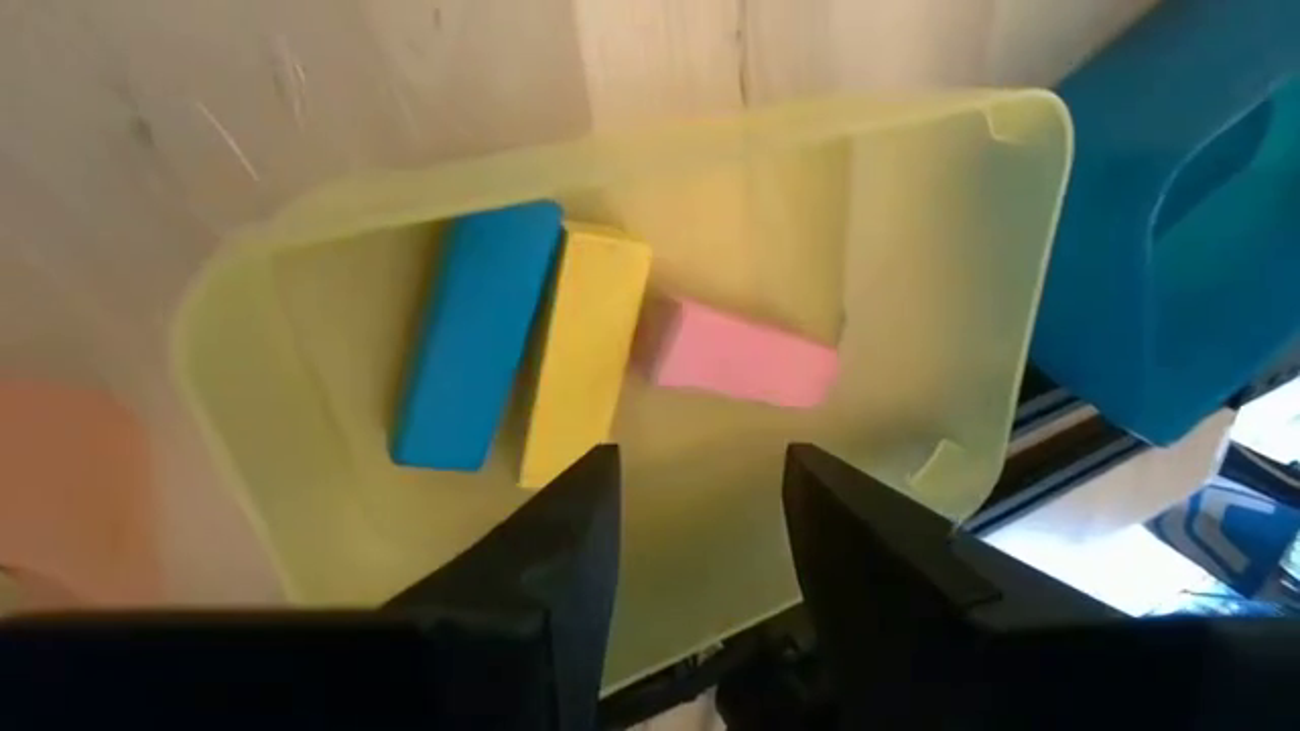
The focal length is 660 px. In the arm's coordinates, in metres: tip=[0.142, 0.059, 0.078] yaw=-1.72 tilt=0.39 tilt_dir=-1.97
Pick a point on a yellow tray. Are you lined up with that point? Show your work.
Yellow tray: at (846, 216)
Going straight down, the gripper lands at: (580, 318)
Error right in the image ≈ 0.099 m
Error up in the image ≈ 0.013 m
Image right, in the arm's axes = (cos(yaw), sin(yaw)) = (cos(-1.72), sin(-1.72)) = (-0.149, -0.989)
Image up, in the arm's axes = (-sin(yaw), cos(yaw)) = (0.989, -0.149)
Move = error right × image right + error up × image up = 0.099 × (-0.149, -0.989) + 0.013 × (0.989, -0.149) = (-0.002, -0.100) m
Goal = tip + move = (0.142, 0.059) + (-0.002, -0.100) = (0.140, -0.041) m
Distance to move = √((-0.002)² + (-0.100)²) = 0.100 m
Lined up (within 0.02 m)? 0.100 ≥ 0.02, so no
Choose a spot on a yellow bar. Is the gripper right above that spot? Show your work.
Yellow bar: at (602, 273)
Going straight down, the gripper lands at: (580, 318)
Error right in the image ≈ 0.006 m
Error up in the image ≈ 0.011 m
Image right, in the arm's axes = (cos(yaw), sin(yaw)) = (cos(-1.72), sin(-1.72)) = (-0.149, -0.989)
Image up, in the arm's axes = (-sin(yaw), cos(yaw)) = (0.989, -0.149)
Move = error right × image right + error up × image up = 0.006 × (-0.149, -0.989) + 0.011 × (0.989, -0.149) = (0.010, -0.008) m
Goal = tip + move = (0.142, 0.059) + (0.010, -0.008) = (0.152, 0.051) m
Distance to move = √(0.010² + (-0.008)²) = 0.013 m
Lined up (within 0.02 m)? 0.013 < 0.02, so yes
